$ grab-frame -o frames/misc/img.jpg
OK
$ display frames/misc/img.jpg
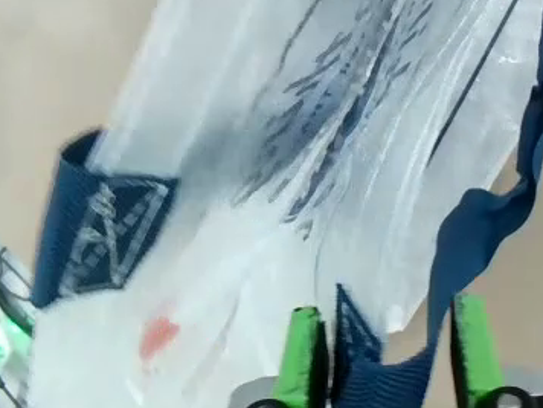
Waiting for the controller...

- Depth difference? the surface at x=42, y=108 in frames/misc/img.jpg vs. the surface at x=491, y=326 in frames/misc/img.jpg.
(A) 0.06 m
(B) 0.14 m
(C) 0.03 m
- B
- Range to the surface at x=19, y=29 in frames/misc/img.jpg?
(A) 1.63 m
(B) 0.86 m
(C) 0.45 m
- C
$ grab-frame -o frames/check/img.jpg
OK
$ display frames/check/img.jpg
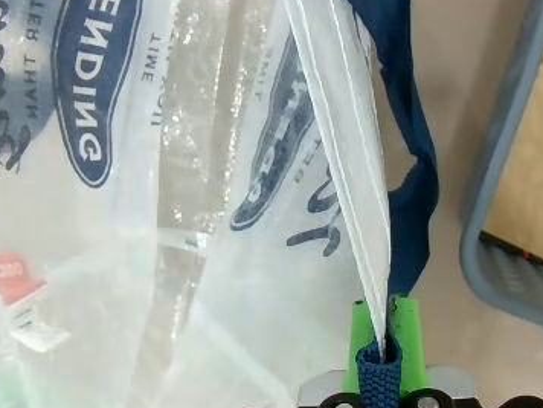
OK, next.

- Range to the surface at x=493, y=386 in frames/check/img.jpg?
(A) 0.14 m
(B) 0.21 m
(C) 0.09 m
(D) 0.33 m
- D
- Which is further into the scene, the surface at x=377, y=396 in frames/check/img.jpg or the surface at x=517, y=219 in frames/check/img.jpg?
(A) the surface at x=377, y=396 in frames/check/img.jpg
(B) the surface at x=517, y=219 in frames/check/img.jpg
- B
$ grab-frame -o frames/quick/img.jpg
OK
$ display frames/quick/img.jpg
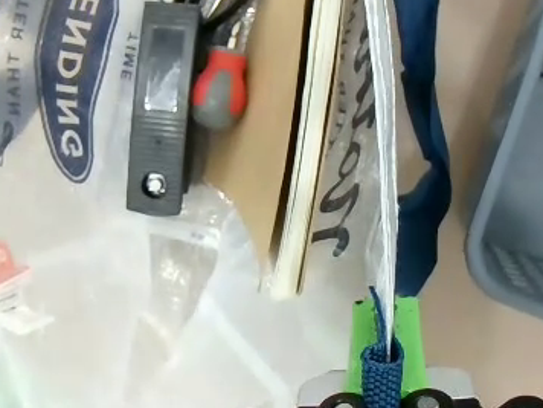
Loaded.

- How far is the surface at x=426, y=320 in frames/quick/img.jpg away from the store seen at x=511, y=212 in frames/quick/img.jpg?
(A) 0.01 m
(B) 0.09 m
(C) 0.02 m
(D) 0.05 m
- B
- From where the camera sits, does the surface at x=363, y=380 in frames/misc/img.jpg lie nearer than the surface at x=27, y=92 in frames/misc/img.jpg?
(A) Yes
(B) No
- A
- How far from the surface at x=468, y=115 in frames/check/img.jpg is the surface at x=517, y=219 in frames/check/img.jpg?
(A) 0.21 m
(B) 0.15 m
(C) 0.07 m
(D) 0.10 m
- C
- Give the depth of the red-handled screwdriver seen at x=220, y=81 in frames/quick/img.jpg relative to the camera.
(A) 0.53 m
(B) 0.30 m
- B
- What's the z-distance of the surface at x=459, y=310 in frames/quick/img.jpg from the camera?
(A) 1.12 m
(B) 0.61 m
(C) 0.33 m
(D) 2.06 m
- C
